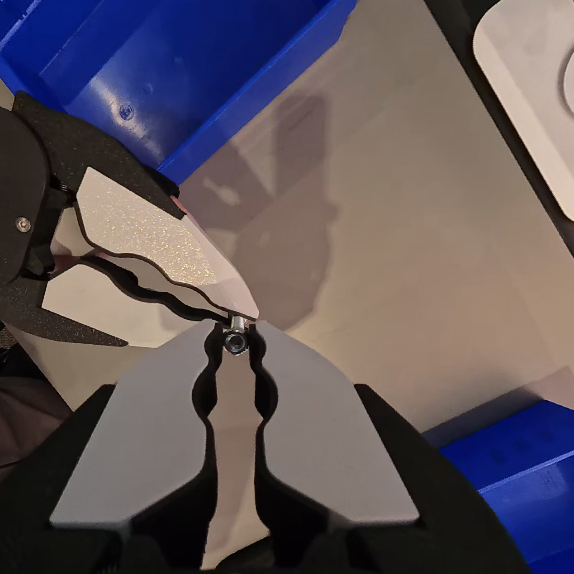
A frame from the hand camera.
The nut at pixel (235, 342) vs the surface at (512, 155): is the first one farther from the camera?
no
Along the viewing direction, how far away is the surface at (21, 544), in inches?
1.9 inches
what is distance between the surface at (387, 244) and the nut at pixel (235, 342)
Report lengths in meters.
0.315 meters
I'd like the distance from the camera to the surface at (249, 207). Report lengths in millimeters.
418 millimeters
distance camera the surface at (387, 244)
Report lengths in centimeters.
42.1 centimeters
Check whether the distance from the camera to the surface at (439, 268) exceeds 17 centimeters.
yes
